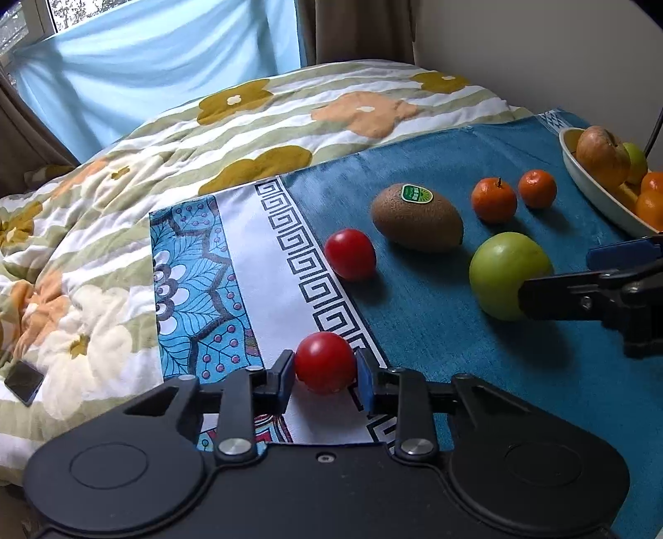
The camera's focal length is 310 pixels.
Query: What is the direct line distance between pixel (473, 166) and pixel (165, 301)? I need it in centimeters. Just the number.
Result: 30.0
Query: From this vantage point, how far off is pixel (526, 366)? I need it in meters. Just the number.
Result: 0.153
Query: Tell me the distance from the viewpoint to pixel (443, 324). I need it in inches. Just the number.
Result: 7.0
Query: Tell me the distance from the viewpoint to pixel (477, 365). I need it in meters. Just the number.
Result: 0.159
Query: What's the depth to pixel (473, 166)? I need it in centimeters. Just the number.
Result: 26.6
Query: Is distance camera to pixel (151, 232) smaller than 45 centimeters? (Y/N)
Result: Y
